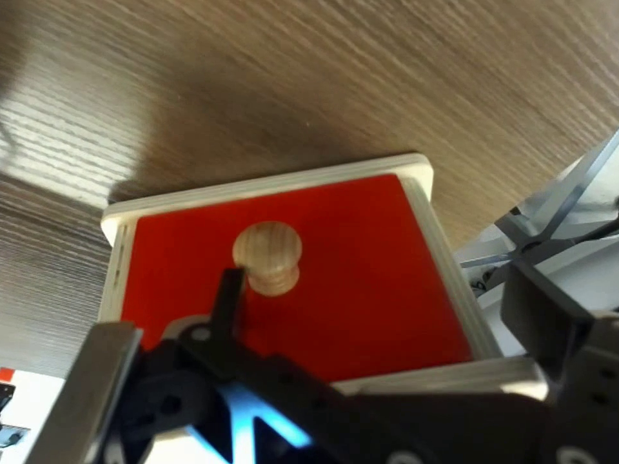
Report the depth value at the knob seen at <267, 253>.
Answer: 16.0 cm
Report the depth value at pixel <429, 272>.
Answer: 16.9 cm
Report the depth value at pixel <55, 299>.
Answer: 26.4 cm
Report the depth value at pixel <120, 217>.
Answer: 20.4 cm
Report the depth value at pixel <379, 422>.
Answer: 7.6 cm
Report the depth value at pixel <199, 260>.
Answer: 18.3 cm
